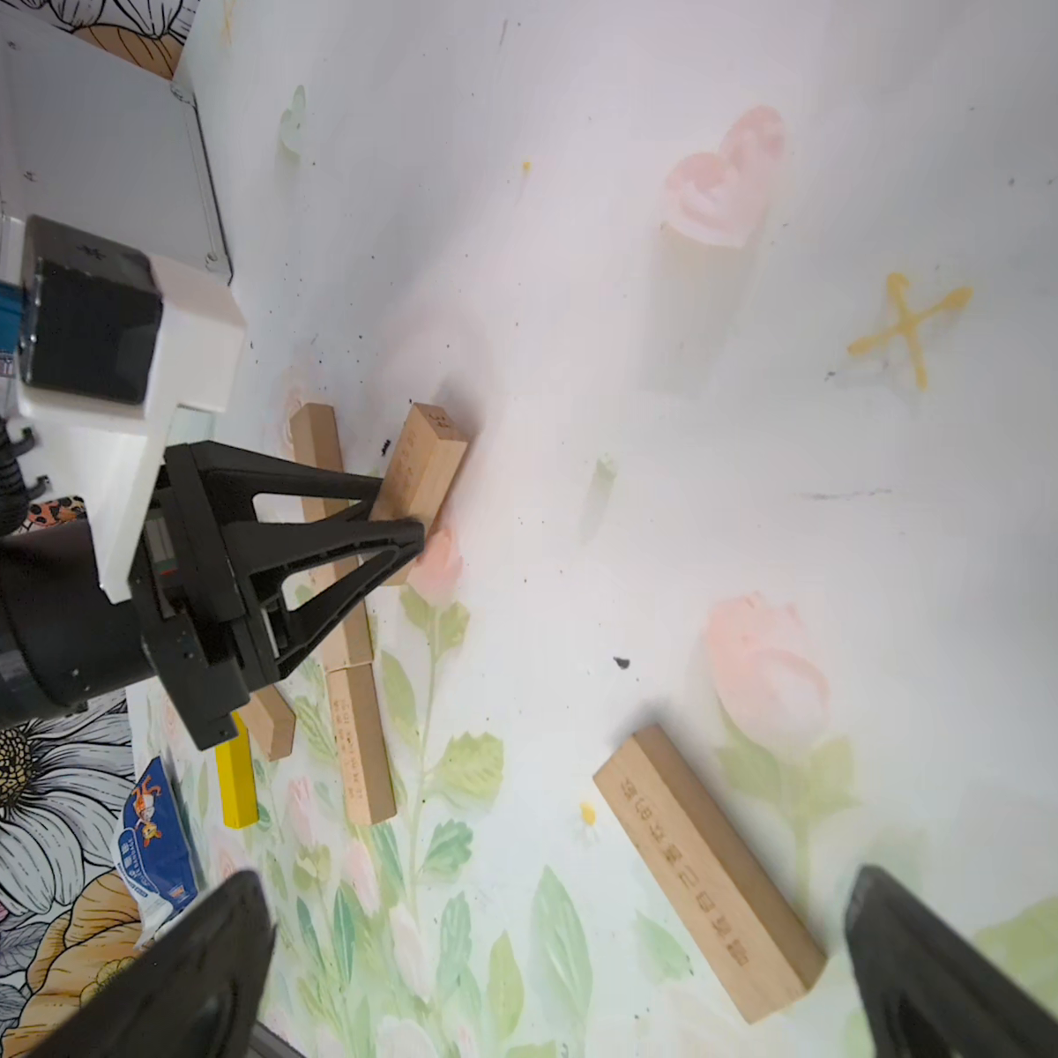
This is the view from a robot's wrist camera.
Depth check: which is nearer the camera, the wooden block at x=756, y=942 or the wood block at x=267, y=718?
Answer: the wooden block
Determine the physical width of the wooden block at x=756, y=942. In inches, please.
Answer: 1.1 in
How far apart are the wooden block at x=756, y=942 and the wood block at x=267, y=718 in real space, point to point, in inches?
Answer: 12.9 in
